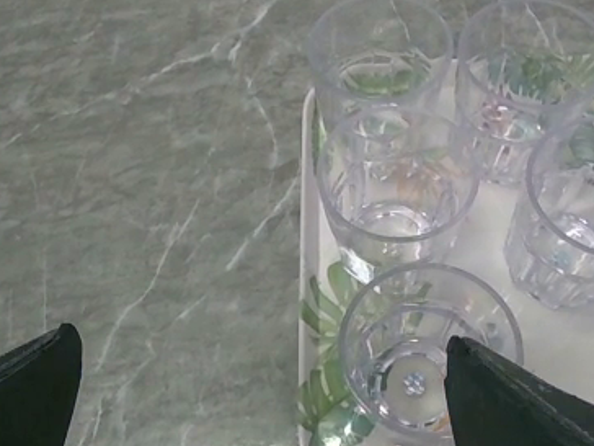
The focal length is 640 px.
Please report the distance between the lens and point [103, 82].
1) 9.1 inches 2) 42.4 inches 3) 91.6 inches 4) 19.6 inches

4) 19.6 inches

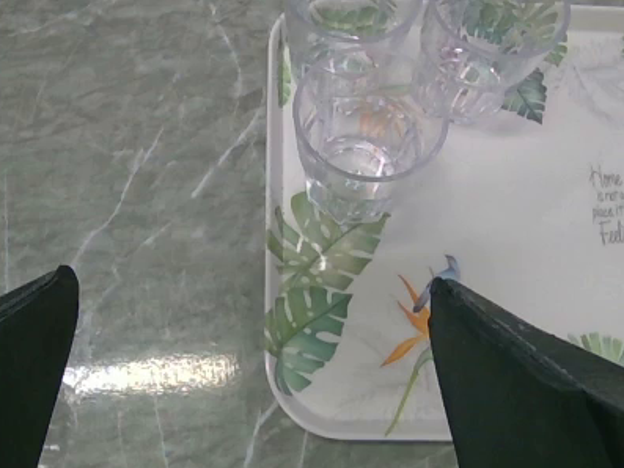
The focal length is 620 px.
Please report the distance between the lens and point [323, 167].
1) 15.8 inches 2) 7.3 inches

1) 15.8 inches

